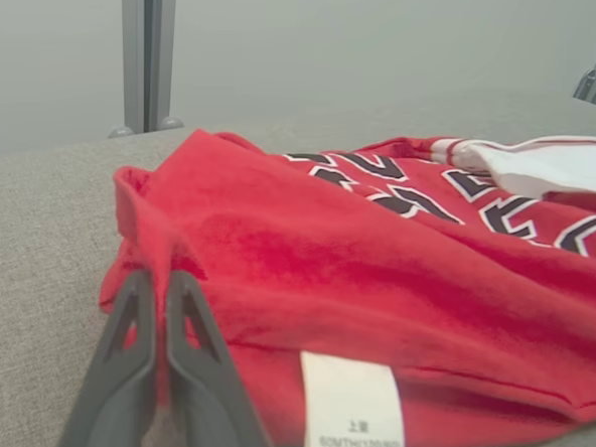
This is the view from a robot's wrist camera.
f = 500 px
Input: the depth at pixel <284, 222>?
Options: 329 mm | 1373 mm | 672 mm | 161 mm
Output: 161 mm
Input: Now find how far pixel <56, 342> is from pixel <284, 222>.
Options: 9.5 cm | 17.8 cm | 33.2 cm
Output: 9.5 cm
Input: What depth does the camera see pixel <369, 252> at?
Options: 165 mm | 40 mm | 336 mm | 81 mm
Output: 165 mm
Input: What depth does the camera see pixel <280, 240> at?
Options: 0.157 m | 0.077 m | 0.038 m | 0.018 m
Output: 0.157 m
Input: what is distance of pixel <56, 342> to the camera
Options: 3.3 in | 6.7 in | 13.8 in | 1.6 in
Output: 6.7 in
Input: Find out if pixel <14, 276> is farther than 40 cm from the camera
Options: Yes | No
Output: No
